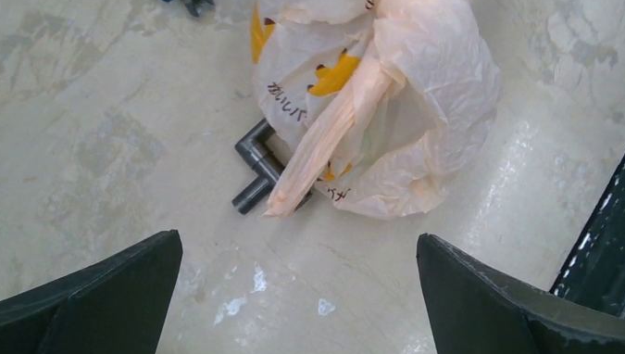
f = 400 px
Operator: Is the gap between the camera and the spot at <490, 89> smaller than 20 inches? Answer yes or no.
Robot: yes
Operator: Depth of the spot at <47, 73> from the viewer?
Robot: around 17.0 inches
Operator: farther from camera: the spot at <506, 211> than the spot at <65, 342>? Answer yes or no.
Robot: yes
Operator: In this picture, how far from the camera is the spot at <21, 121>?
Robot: around 16.9 inches
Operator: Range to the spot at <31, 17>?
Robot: around 17.4 inches
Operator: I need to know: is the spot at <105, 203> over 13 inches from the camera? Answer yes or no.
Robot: yes
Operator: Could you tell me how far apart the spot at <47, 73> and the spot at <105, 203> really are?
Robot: around 6.2 inches
